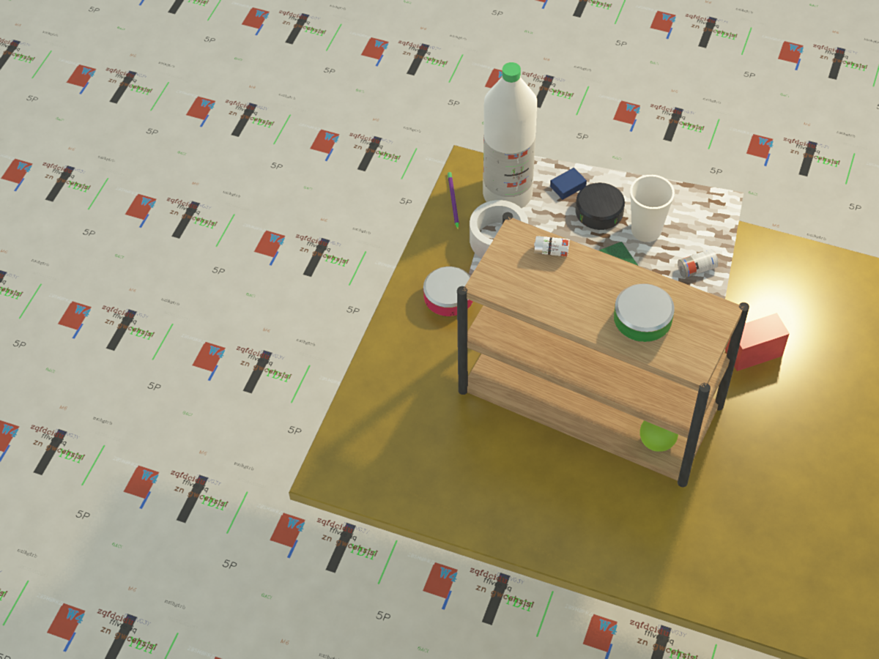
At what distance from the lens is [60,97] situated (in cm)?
412.8

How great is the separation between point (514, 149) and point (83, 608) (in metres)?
1.46

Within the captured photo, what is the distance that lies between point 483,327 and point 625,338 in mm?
266

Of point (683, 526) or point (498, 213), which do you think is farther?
point (498, 213)

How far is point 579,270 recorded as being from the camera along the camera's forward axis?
227.8 centimetres

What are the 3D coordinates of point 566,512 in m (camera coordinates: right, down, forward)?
(0.196, 0.282, 2.362)

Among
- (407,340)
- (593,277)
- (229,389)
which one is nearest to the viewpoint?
(593,277)

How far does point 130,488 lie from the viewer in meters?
3.44

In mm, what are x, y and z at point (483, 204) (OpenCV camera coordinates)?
(75, -216, 2645)

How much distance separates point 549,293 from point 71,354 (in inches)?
68.84

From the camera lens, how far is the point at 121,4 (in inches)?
170.25

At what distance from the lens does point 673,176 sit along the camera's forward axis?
393.3 cm

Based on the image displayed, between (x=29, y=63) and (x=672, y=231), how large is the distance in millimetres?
2241

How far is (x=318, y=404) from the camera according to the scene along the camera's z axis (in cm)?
356.2

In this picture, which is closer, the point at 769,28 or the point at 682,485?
the point at 682,485

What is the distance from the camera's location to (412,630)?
324.0 cm

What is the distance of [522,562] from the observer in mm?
2315
